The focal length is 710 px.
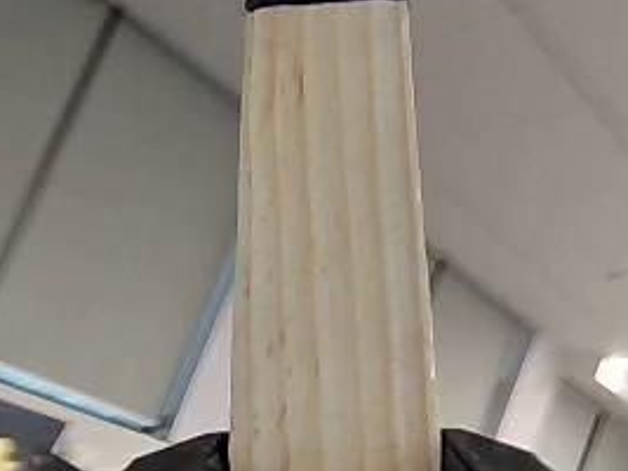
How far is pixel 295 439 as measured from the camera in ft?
0.284

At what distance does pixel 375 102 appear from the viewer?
11.3cm

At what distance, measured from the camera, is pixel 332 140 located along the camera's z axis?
0.111 m

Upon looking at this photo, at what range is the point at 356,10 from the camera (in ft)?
0.400

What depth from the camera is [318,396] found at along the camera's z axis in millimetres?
90

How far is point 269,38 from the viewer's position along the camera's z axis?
4.78 inches

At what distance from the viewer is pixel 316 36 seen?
4.74 inches

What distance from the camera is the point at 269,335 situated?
95 millimetres

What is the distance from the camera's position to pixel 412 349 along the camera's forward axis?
0.307 ft
